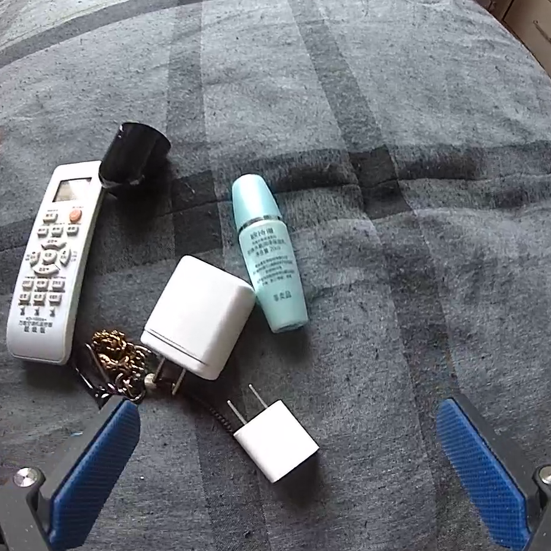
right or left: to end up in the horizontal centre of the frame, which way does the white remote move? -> right
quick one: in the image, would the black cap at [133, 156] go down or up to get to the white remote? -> down
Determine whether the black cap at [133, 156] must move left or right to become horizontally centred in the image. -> right
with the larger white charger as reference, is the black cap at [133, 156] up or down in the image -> up
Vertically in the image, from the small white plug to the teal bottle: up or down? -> up
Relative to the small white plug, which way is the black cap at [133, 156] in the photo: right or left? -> left
